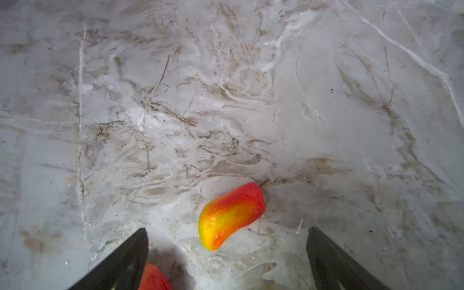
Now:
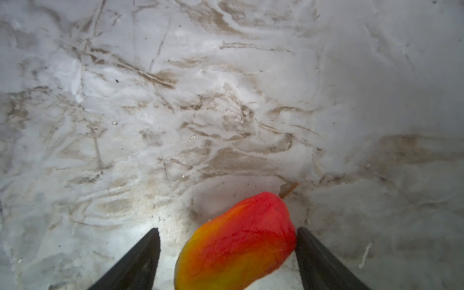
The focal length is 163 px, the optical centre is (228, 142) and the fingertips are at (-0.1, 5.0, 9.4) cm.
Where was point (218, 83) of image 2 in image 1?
[220, 125]
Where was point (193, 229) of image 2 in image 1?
[201, 207]
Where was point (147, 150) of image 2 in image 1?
[177, 159]
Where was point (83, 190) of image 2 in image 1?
[136, 181]
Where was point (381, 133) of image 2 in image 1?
[307, 156]
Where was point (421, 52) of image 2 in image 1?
[327, 116]
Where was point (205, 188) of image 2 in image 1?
[209, 183]
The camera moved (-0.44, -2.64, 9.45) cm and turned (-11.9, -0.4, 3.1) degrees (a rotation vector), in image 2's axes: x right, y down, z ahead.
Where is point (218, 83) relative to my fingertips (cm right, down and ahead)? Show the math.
Same point in image 1: (220, 125)
Lens distortion: small
Without the rotation = (220, 125) rotated by (11.9, 0.4, -3.1) degrees = (219, 90)
Parallax in y = 90 − 83 = 7 px, too small to triangulate
Depth by eye ≈ 12.6 cm
Right of the camera ≈ -0.8 cm
Down from the camera ≈ -4.3 cm
Offset = (right, down, depth) − fingertips = (-0.8, -4.3, 12.6) − (-0.1, 5.0, 9.4) = (-0.7, -9.3, 3.2) cm
Would closing now pinch that exact spot? no
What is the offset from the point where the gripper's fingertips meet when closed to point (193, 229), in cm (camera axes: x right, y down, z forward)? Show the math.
Same point in image 1: (201, 207)
Lens distortion: small
Without the rotation = (201, 207) rotated by (11.9, 0.4, -3.1) degrees = (206, 171)
Parallax in y = 171 − 229 = -58 px
Pixels from centre = 171 − 142 = 29 px
Depth = (focal length × move down − pixels from centre × move ahead) ÷ parallax = (163 × (-2.64) − 29 × 9.45) ÷ (-58) = (-430.32 − 274.05) ÷ (-58) = -704.37 ÷ (-58) = 12.1 cm
Right of the camera ≈ -2.6 cm
Down from the camera ≈ 6.0 cm
Offset = (right, down, depth) − fingertips = (-2.6, 6.0, 12.1) − (-0.1, 5.0, 9.4) = (-2.5, 1.0, 2.7) cm
Would closing now pinch that exact spot? no
